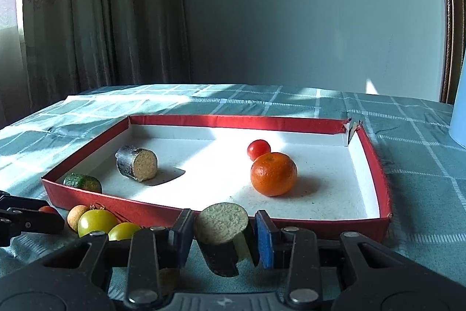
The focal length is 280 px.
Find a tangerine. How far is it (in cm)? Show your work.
Location: (274, 172)
Edges: (250, 174), (297, 174)
Span in pixels = 297 - 250 = 47 px
Actual span: about 4.3 cm
Distance = focal length * actual span / span in pixels = 280 * 4.3 / 47 = 25.6 cm
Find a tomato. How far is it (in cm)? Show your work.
Location: (260, 144)
Edges: (247, 154), (268, 143)
Span in pixels = sqrt((268 - 247)^2 + (154 - 143)^2) = 24 px
Actual span: about 2.6 cm
Distance = focal length * actual span / span in pixels = 280 * 2.6 / 24 = 30.3 cm
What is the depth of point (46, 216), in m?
0.188
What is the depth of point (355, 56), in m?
0.940
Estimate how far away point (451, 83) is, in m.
0.661
